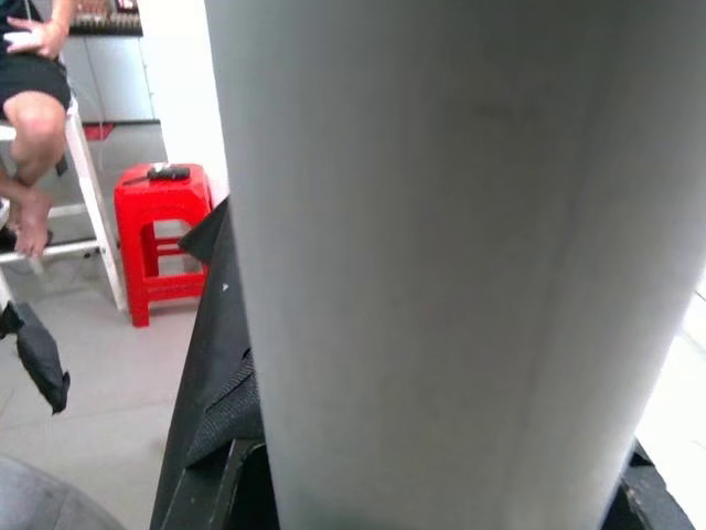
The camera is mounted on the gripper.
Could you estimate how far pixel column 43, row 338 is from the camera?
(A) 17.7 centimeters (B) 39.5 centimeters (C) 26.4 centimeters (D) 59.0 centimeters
C
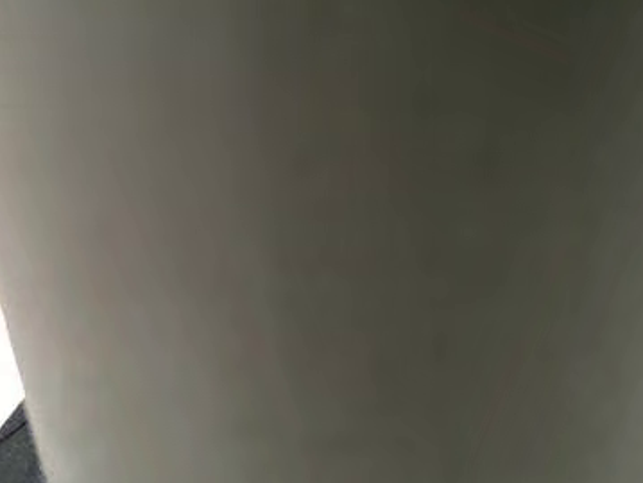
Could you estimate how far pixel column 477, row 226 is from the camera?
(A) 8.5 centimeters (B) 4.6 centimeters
B
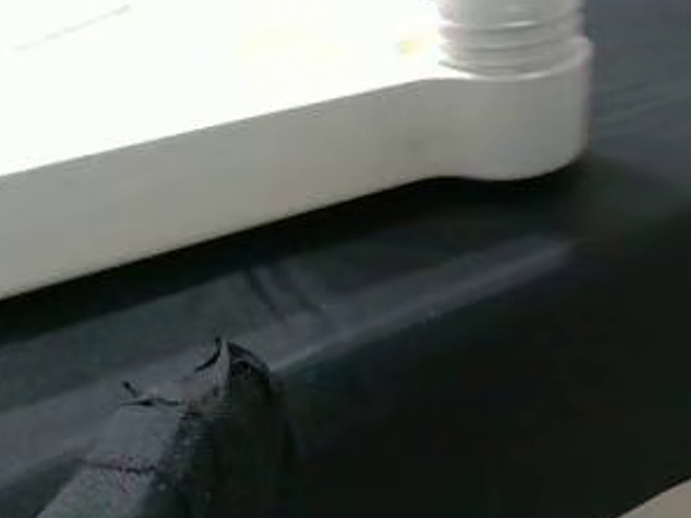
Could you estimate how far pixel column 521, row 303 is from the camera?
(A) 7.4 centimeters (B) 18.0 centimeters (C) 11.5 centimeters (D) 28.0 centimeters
D
